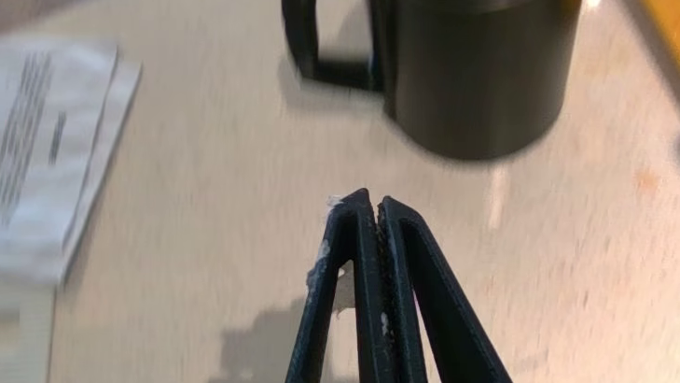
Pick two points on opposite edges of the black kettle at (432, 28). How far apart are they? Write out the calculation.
Physical size ~ 17.2 cm
Edge pixels: (284, 28), (575, 28)
Size in the image = 575 - 284 = 291 px
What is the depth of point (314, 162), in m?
0.49
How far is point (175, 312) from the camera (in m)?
0.47
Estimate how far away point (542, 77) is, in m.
0.36
